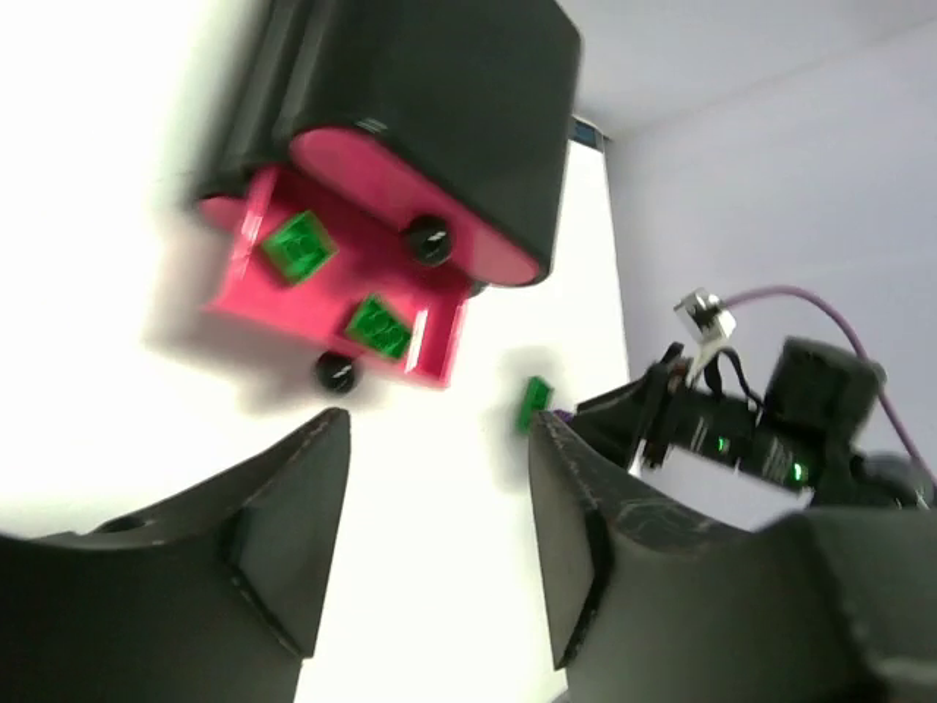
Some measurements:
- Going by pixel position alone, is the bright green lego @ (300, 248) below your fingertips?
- No.
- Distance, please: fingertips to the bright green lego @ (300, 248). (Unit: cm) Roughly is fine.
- Roughly 23 centimeters.
